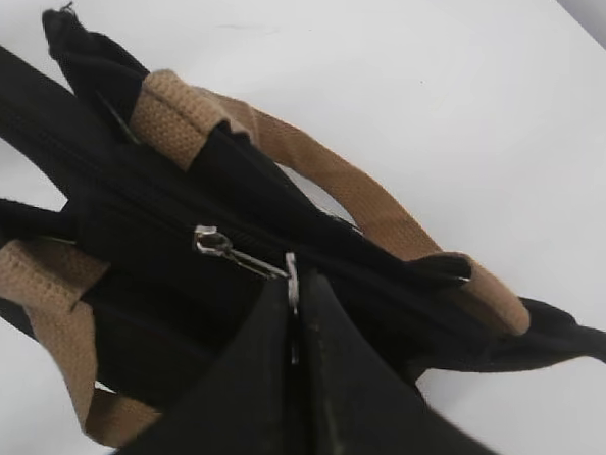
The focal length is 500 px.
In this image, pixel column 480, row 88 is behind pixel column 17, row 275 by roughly 24 centimeters.
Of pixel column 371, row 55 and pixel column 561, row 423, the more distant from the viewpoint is pixel column 371, row 55.
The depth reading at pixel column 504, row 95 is 41 centimeters.
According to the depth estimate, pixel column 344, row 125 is 40 centimeters from the camera.
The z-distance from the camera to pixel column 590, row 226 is 39 centimeters.
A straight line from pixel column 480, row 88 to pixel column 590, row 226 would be 14 centimeters long.
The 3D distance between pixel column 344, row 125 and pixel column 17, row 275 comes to 28 centimeters.
